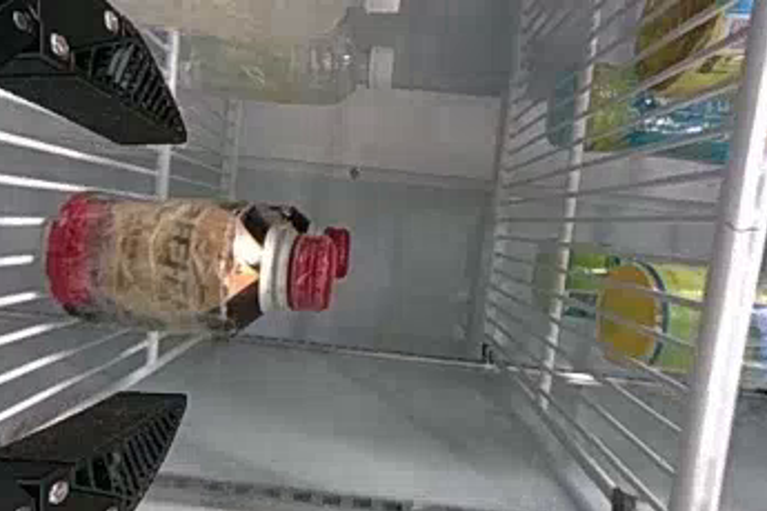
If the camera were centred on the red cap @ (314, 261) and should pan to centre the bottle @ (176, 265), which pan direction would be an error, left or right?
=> right
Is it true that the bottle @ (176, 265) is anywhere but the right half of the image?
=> yes
